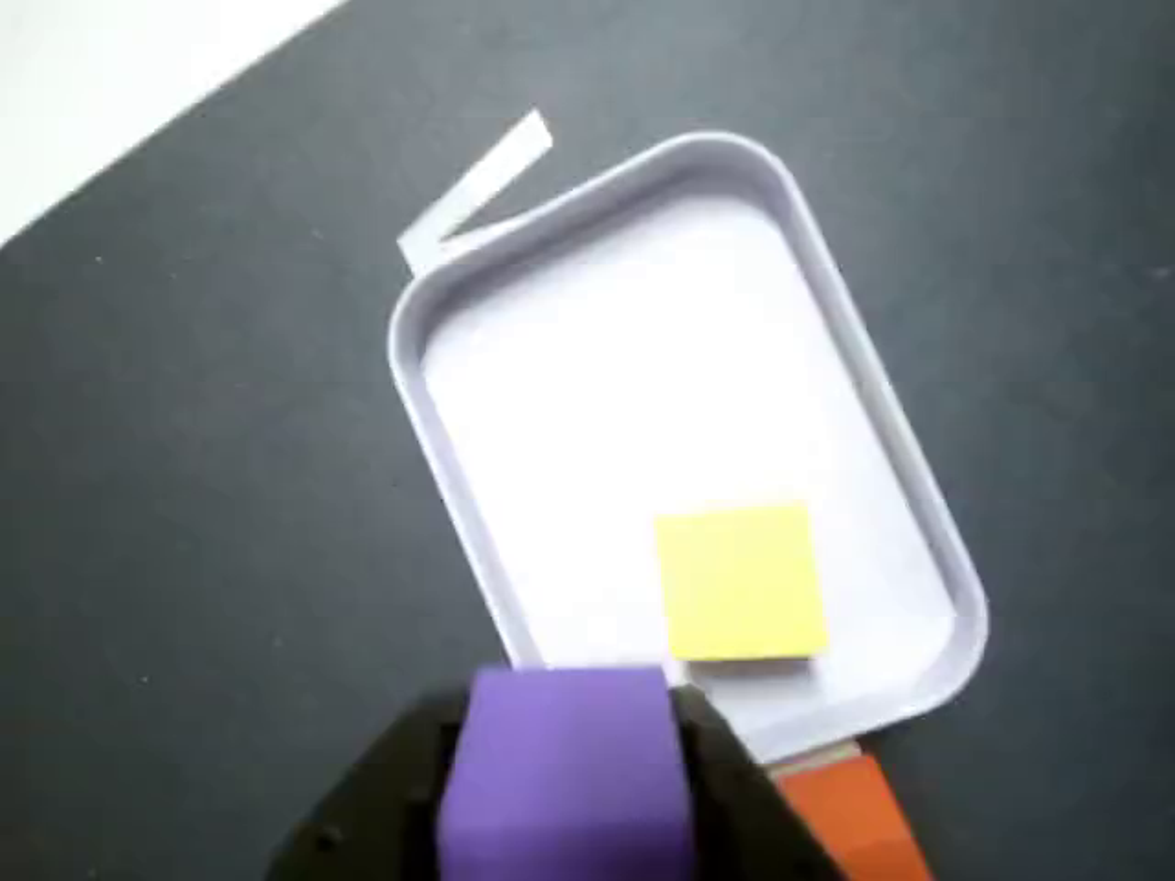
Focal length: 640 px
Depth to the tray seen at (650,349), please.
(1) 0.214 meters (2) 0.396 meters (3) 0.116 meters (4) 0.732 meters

1

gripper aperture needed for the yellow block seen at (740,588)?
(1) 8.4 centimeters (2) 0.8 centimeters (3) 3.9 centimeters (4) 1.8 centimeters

3

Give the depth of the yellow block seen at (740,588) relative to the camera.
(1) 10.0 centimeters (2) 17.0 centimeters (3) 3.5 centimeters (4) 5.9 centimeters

2

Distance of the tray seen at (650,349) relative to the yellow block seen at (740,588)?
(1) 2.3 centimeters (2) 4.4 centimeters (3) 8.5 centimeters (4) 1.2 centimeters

3

